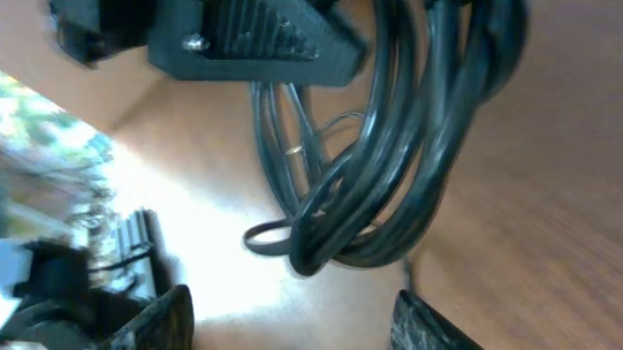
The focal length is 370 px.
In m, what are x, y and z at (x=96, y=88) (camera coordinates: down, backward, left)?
(-0.180, -0.752, 0.447)

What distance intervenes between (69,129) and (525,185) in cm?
261.0

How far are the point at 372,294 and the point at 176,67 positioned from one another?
25.2 centimetres

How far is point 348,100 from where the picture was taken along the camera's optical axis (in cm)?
46.4

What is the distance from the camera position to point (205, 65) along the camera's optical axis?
0.493 feet

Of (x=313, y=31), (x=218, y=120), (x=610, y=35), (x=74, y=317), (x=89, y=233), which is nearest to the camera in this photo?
(x=313, y=31)

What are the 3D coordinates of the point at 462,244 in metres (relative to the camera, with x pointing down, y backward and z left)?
(0.057, -0.308, -0.122)

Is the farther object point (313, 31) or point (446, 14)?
point (313, 31)

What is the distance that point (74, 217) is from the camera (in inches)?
96.76

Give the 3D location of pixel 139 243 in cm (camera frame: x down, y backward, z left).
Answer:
(9.3, -49.4, 23.2)

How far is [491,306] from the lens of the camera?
10.84 inches

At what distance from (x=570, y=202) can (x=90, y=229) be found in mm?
2614

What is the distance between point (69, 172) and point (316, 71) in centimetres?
271.1

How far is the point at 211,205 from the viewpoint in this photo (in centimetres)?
49.7

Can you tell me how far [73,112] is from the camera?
0.757 metres

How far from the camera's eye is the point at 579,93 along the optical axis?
0.322m

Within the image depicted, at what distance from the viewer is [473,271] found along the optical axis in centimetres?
29.3

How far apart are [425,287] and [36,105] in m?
2.530

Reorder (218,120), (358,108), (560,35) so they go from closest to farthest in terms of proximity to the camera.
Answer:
(560,35), (358,108), (218,120)

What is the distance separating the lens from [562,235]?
27.5cm

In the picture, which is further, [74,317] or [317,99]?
[317,99]

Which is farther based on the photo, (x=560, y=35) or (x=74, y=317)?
(x=560, y=35)

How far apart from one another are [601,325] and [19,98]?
263.5 cm
